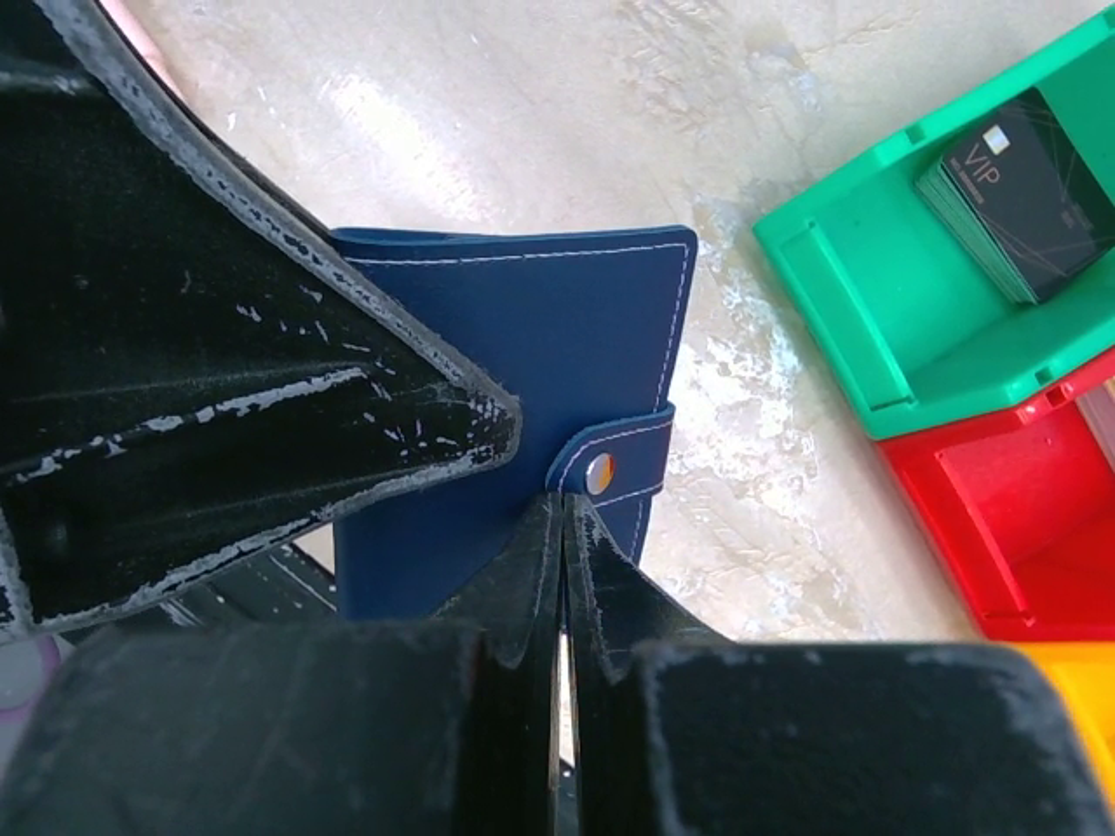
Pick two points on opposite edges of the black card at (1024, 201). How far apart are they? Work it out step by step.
Physical size: about 5.5 cm
Edges: (987, 228), (1082, 161)
Apparent size = sqrt((1082 - 987)^2 + (228 - 161)^2) = 116 px
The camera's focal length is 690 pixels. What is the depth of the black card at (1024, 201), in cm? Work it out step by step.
Distance = focal length * physical size / apparent size = 690 * 5.5 / 116 = 32.7 cm
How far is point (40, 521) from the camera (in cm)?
8.2
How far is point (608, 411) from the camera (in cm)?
14.9
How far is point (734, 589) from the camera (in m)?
0.367
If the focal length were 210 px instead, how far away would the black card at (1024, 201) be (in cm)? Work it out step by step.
Distance = focal length * physical size / apparent size = 210 * 5.5 / 116 = 10.0 cm
